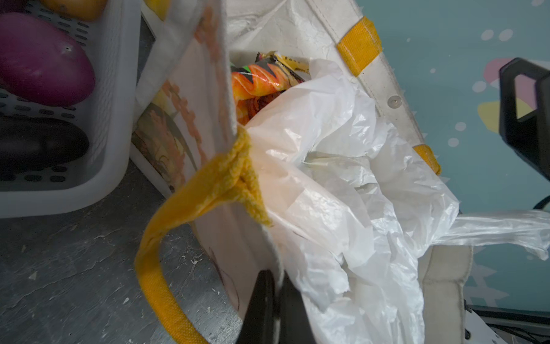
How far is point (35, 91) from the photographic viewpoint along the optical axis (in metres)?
0.184

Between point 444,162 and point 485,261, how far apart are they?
254 mm

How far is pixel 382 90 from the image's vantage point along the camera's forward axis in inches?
8.54

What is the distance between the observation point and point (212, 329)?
252 mm

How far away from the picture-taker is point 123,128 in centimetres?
16.5

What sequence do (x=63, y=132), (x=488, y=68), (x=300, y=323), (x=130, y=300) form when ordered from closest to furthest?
(x=300, y=323) < (x=63, y=132) < (x=130, y=300) < (x=488, y=68)

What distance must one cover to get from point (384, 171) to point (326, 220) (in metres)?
0.130

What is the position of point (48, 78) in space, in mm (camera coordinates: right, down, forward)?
(-203, -78, 183)

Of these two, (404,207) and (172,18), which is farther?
(404,207)

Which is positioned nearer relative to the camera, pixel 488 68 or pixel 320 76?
pixel 320 76

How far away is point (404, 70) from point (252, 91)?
0.552 metres

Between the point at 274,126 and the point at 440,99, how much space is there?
55.9 cm

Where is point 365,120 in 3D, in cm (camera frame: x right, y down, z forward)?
(8.1, -4.3, 18.1)

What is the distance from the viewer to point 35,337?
6.91 inches

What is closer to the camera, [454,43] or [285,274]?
[285,274]

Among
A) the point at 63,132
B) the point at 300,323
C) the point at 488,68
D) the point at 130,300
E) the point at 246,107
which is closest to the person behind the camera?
the point at 300,323

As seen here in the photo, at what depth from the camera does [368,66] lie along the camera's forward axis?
208 mm

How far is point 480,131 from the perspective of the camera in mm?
455

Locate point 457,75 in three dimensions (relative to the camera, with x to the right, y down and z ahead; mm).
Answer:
(413, -203, 456)

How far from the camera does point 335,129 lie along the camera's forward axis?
157mm

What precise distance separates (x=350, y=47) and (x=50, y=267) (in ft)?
1.131

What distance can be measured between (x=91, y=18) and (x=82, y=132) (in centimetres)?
15.0

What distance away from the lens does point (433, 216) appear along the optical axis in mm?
177
